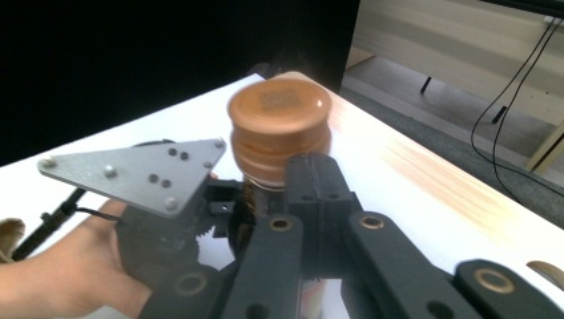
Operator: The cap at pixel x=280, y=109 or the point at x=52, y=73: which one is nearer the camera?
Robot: The cap at pixel x=280, y=109.
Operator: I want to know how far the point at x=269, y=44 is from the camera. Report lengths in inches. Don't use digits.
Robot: Forty-five inches.
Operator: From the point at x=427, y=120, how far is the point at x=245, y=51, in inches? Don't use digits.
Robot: Forty-three inches.
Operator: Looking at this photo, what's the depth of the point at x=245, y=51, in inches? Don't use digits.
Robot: Forty-four inches.
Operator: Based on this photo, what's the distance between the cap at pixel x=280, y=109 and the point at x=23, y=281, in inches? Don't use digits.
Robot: Seven inches.
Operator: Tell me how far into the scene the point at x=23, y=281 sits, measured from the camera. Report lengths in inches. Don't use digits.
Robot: Seven inches.
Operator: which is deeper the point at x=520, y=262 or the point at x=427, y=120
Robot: The point at x=427, y=120.
